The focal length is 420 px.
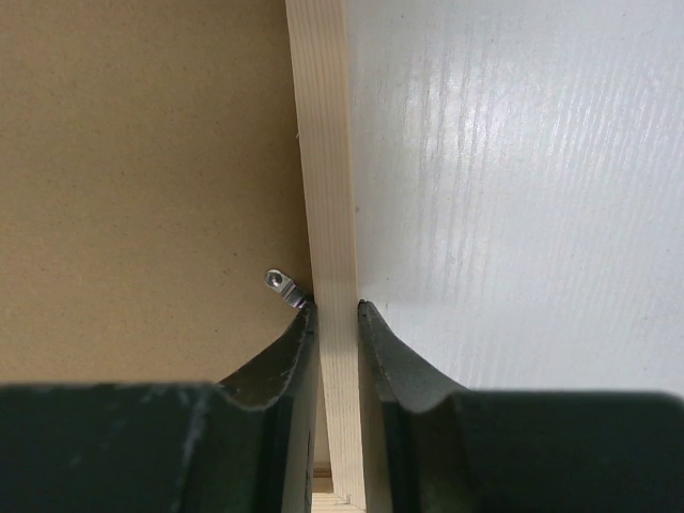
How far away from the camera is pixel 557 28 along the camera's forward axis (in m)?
0.119

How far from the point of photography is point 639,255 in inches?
5.82

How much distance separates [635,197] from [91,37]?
17.9 centimetres

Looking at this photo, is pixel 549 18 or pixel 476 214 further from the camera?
pixel 476 214

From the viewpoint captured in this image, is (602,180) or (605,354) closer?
(602,180)

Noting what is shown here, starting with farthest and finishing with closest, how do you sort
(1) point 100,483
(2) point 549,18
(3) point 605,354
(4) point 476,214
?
1. (3) point 605,354
2. (4) point 476,214
3. (2) point 549,18
4. (1) point 100,483

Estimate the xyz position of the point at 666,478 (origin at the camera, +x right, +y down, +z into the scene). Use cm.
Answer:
(2.3, 1.5, 2.9)

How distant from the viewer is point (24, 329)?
6.31 inches

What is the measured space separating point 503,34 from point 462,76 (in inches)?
0.62

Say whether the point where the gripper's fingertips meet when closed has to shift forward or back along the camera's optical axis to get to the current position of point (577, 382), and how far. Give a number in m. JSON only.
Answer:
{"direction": "forward", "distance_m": 0.022}

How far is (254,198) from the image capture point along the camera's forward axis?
0.464 ft

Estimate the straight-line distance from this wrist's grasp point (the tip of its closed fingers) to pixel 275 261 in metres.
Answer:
0.029

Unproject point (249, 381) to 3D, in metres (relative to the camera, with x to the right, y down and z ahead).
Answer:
(-0.018, 0.022, 0.079)

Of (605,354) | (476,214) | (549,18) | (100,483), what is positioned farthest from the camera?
(605,354)

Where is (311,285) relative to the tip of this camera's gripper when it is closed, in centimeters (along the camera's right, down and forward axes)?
(-1.0, -0.9, 0.5)

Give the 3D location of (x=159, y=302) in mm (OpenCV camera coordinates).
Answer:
(-69, 15, 157)

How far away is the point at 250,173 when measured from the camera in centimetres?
13.8

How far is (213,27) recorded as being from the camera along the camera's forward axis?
0.121 m

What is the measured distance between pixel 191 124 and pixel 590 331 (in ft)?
0.538

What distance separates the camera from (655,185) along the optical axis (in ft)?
0.451

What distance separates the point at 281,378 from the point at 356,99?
0.089 metres

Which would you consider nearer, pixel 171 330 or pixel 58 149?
pixel 58 149

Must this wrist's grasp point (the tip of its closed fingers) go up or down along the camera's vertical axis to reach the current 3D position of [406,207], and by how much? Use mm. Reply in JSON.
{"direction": "up", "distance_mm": 36}

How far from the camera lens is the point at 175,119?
5.17 inches

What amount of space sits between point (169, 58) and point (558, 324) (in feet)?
0.540

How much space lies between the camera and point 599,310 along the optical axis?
158 millimetres

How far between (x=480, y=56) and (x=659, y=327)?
0.124 meters
